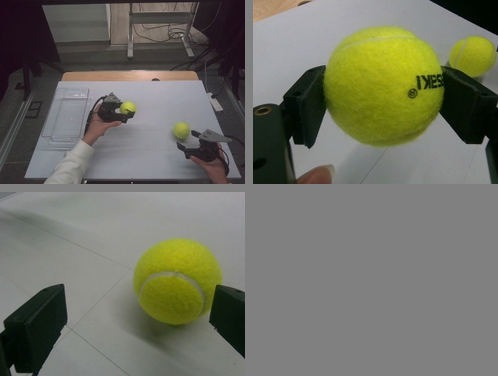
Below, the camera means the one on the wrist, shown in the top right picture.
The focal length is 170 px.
<question>Could you estimate how far the tennis ball at x=382, y=87 is from the camera?</question>
<answer>0.079 meters</answer>
<question>How far is the spot at pixel x=389, y=70 from me, looking through this camera?</question>
<answer>0.079 meters</answer>
<question>Depth check: which is nearer the camera, the spot at pixel x=418, y=99 or the spot at pixel x=304, y=64?</question>
<answer>The spot at pixel x=418, y=99</answer>
<question>I'm trying to figure out if the spot at pixel x=408, y=170 or the spot at pixel x=493, y=73 is closer to the camera. Which?</question>
<answer>The spot at pixel x=408, y=170</answer>
<question>Pick the nearer of the spot at pixel x=281, y=76 and the spot at pixel x=305, y=97.</question>
<answer>The spot at pixel x=305, y=97</answer>
<question>Give me the direct distance from the tennis ball at x=382, y=87 to the spot at pixel x=305, y=97.</question>
<answer>0.036 meters</answer>
